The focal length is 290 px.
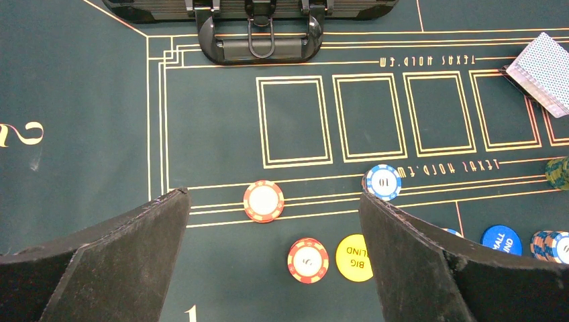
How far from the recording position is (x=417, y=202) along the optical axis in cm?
33.3

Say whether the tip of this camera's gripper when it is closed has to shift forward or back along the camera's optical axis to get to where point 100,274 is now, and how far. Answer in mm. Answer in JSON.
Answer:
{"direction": "back", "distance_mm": 70}

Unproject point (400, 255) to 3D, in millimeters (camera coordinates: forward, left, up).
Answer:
(97, -40, -31)

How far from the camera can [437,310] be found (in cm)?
7.4

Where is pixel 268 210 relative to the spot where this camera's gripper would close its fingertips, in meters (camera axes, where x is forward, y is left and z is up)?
(0.139, 0.009, -0.028)

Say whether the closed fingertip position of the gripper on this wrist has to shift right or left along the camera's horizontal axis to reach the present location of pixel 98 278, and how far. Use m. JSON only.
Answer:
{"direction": "left", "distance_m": 0.045}

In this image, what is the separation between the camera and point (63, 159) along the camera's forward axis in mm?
300

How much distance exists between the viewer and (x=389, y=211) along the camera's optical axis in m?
0.112

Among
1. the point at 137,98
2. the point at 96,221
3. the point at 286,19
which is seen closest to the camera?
the point at 96,221

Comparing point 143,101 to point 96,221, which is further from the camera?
point 143,101

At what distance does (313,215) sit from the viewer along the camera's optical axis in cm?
31.8

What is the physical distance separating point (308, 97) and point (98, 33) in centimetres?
25.1

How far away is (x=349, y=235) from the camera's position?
1.044ft

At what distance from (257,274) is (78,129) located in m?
0.244

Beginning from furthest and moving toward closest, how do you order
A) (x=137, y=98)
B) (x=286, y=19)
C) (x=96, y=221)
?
(x=286, y=19), (x=137, y=98), (x=96, y=221)

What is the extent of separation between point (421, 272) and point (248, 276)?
24.5cm

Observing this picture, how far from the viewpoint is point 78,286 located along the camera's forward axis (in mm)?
71

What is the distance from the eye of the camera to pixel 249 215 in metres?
0.291

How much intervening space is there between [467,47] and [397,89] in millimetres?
121

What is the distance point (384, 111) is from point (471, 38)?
0.167 metres

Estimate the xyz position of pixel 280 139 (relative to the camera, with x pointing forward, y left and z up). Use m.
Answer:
(0.329, 0.002, 0.029)

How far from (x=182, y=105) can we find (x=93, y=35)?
5.14 inches

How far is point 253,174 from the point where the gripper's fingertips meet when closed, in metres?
0.172

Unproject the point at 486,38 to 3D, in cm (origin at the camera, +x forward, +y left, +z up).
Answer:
(38.4, -27.3, 16.9)

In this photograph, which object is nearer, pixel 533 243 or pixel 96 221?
pixel 96 221

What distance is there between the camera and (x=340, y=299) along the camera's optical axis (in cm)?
30.6

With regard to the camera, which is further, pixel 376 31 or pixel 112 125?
pixel 376 31
